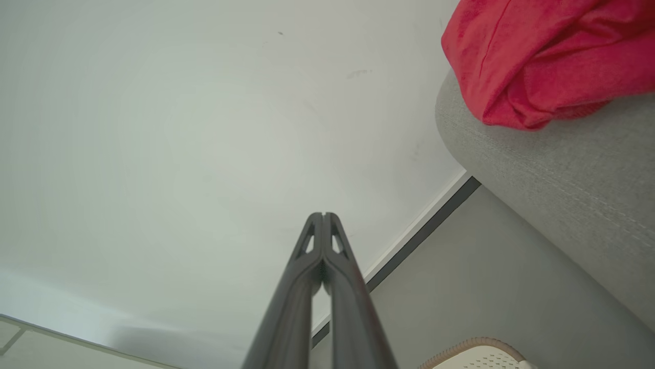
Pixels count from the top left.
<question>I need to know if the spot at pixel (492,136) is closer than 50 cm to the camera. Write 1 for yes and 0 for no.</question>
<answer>1</answer>
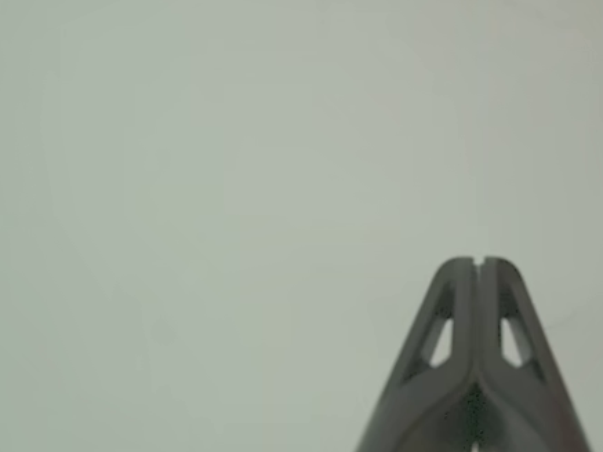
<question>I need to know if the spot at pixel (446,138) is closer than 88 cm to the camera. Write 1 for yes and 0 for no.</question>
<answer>1</answer>
